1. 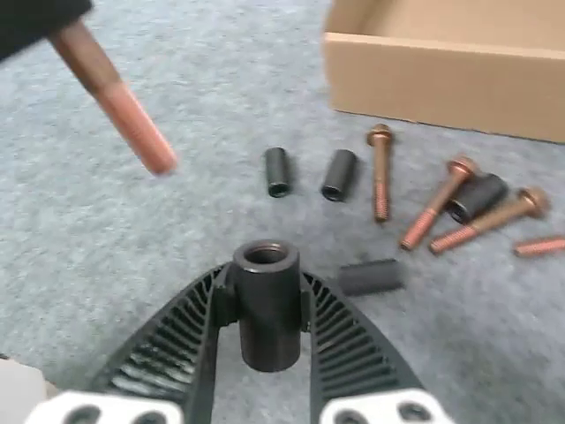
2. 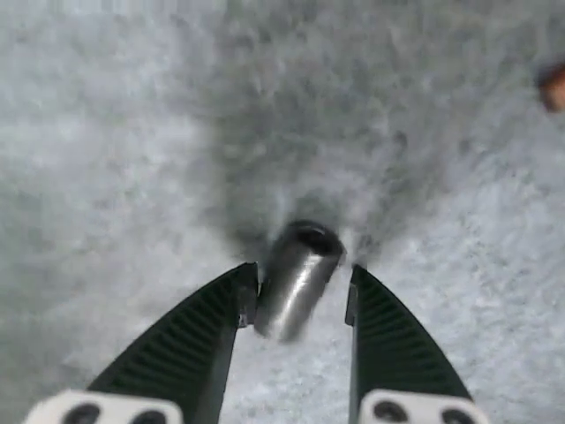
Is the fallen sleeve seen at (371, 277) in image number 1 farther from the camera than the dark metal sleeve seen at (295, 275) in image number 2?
yes

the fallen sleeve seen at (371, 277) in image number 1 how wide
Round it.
approximately 2cm

